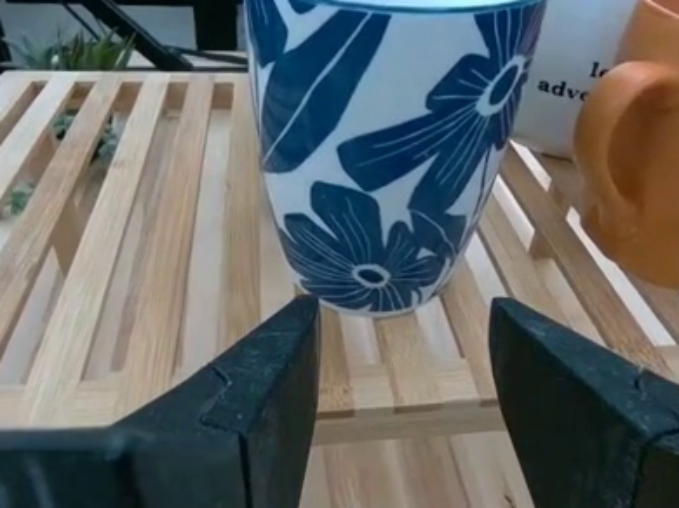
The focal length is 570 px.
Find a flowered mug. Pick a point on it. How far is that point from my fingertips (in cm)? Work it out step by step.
Where the fingertips would meet: at (401, 318), depth ~ 10.9 cm
Flowered mug: at (389, 115), depth ~ 14.3 cm
Ahead = object depth - fingertip depth = 14.3 - 10.9 = 3.4 cm
Right of the fingertips ~ 0.0 cm
Down from the fingertips ~ -4.5 cm
Straight-line distance = sqrt(ahead**2 + right**2 + down**2) = sqrt(3.4**2 + 0.0**2 + (-4.5)**2) = 5.6 cm
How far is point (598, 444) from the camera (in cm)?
6.7
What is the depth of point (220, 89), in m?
0.353
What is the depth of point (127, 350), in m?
0.187
